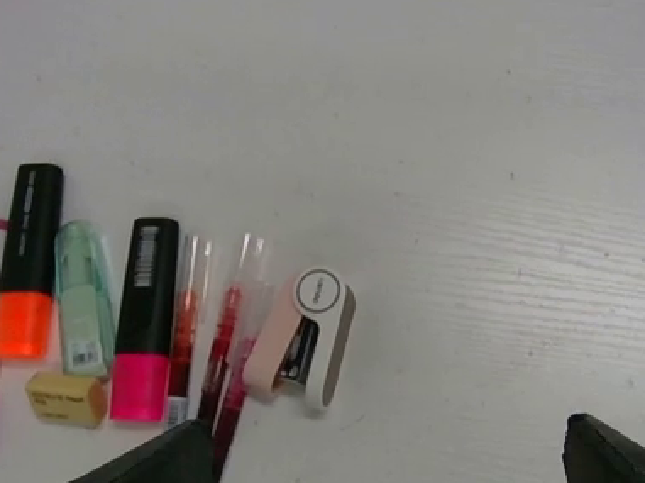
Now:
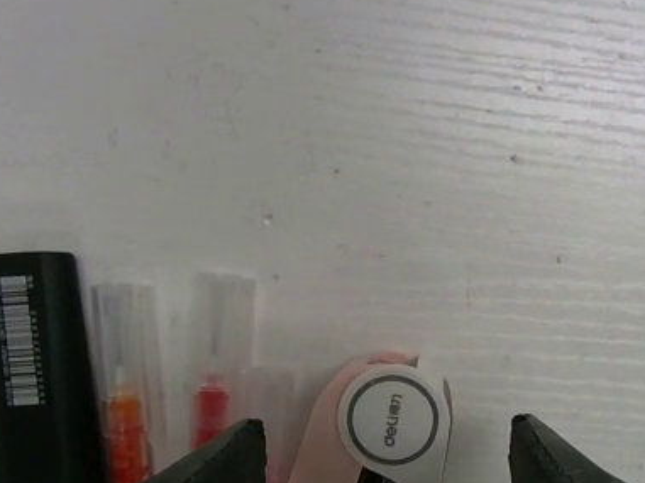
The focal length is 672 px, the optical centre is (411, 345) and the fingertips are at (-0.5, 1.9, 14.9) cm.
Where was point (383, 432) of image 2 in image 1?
[313, 296]
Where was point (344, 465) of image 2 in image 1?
[292, 315]
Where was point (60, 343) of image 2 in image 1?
[165, 259]
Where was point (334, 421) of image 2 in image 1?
[290, 292]
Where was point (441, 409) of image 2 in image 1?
[341, 285]
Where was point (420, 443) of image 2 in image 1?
[330, 302]
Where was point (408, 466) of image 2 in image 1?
[323, 314]
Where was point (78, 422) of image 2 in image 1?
[166, 298]
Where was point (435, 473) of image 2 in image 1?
[336, 318]
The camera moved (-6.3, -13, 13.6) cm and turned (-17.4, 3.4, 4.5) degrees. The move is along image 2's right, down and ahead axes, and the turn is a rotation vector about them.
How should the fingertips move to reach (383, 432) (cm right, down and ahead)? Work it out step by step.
Same point in image 1: (313, 296)
Lens distortion: small
With the camera's turn undone = (313, 296) rotated by (17.4, -3.4, -4.5) degrees = (251, 88)
Disparity in y = 88 - 432 = -344 px
Pixels from centre = 88 - 345 = -257 px
Depth = (focal length * move down - pixels from centre * move ahead) / disparity = (672 * (-13) - (-257) * 13.6) / (-344) = (-8736 - (-3495.2)) / (-344) = -5240.8 / (-344) = 15.2 cm
Right of the camera = (x - centre x) * depth / focal length = (383 - 411) * 15.2 / 672 = -0.6 cm
Down from the camera = (y - centre y) * depth / focal length = (432 - 345) * 15.2 / 672 = 2.0 cm
Offset = (right, down, depth) - fingertips = (-0.6, 2.0, 15.2) - (-0.5, 1.9, 14.9) = (-0.1, 0.1, 0.3) cm
Between the fingers? yes
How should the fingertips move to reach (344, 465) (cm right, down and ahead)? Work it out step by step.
Same point in image 1: (292, 315)
Lens distortion: small
With the camera's turn undone = (292, 315) rotated by (17.4, -3.4, -4.5) degrees = (231, 111)
Disparity in y = 111 - 465 = -354 px
Pixels from centre = 111 - 345 = -234 px
Depth = (focal length * move down - pixels from centre * move ahead) / disparity = (672 * (-13) - (-234) * 13.6) / (-354) = (-8736 - (-3182.4)) / (-354) = -5553.6 / (-354) = 15.7 cm
Right of the camera = (x - centre x) * depth / focal length = (344 - 411) * 15.7 / 672 = -1.6 cm
Down from the camera = (y - centre y) * depth / focal length = (465 - 345) * 15.7 / 672 = 2.8 cm
Offset = (right, down, depth) - fingertips = (-1.6, 2.8, 15.7) - (-0.5, 1.9, 14.9) = (-1.1, 0.9, 0.8) cm
Between the fingers? maybe
